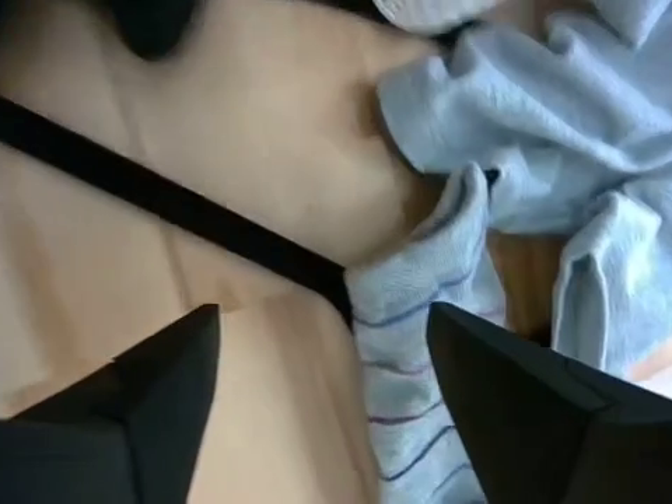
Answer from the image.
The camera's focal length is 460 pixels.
> Where should a text box go to avoid covering the blue-grey shirt at column 604, row 154, right or left?
left
> Measuring sideways from the blue-grey shirt at column 604, row 154, which edge of the frame, left or right, could a ruler reach in the shortest distance?
right
